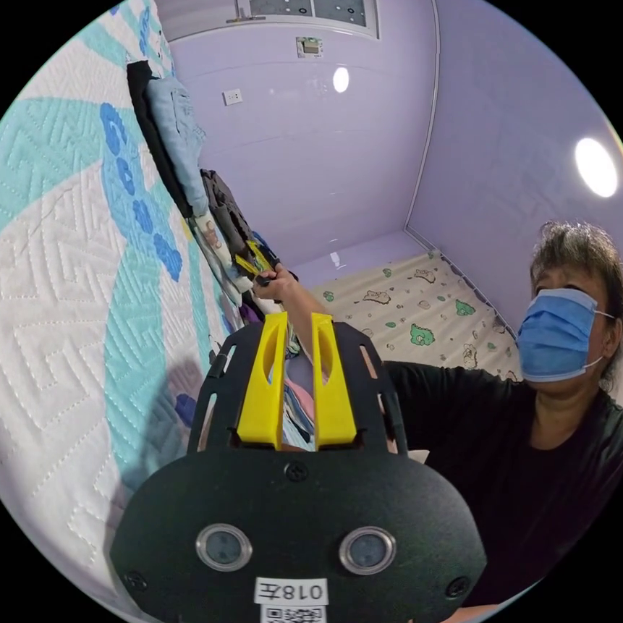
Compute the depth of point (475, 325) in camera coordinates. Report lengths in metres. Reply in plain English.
In this image, the depth of point (475, 325) is roughly 1.93m.
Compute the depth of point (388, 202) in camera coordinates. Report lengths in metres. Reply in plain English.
In this image, the depth of point (388, 202) is roughly 2.45m.
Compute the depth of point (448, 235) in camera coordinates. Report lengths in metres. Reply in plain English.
In this image, the depth of point (448, 235) is roughly 2.34m.
